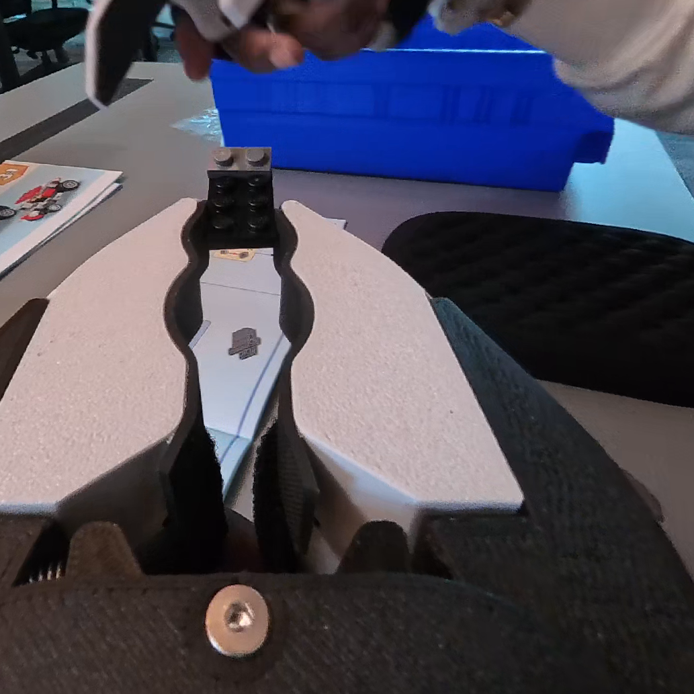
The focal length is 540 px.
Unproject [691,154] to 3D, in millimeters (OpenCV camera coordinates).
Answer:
(1256, -748, 2208)

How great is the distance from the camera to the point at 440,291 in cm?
28.8

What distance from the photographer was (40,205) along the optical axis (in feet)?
1.24

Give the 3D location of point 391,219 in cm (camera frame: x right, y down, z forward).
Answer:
(2.8, -9.2, 38.2)

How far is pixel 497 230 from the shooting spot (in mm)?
337

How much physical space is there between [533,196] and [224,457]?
30.5 centimetres

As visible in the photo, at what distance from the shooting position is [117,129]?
51.2cm

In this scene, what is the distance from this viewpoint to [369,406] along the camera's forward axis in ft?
0.26

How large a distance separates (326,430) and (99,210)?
376 millimetres

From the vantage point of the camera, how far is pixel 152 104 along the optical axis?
577mm

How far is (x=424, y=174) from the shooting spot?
422mm

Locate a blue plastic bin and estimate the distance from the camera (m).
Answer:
(401, 120), 0.390 m

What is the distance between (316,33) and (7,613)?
0.22m

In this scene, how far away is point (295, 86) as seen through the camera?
1.230 feet

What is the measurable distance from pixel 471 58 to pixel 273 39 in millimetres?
208
